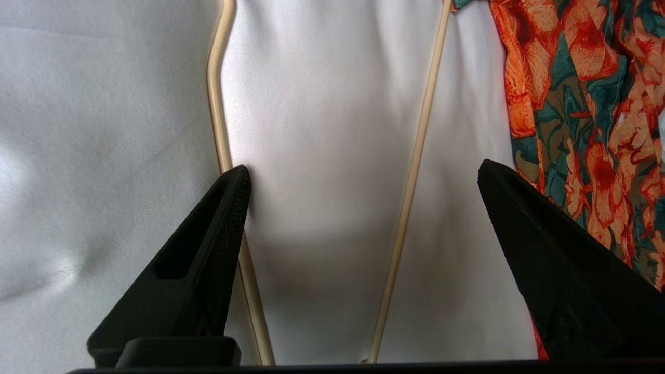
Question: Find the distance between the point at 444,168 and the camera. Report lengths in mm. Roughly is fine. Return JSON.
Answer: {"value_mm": 183}

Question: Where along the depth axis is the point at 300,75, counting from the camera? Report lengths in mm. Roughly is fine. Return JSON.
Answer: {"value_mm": 125}

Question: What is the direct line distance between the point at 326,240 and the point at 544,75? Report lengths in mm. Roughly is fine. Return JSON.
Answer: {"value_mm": 229}

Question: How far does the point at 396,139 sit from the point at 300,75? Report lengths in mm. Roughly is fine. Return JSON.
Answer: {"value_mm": 57}

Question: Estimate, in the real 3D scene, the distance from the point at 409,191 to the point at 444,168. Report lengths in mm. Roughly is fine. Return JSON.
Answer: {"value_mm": 34}

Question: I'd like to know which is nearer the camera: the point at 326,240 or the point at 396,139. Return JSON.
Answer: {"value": "point at 326,240"}

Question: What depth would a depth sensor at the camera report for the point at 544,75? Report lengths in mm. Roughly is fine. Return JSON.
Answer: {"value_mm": 251}

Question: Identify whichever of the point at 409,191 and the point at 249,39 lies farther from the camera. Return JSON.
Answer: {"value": "point at 409,191"}

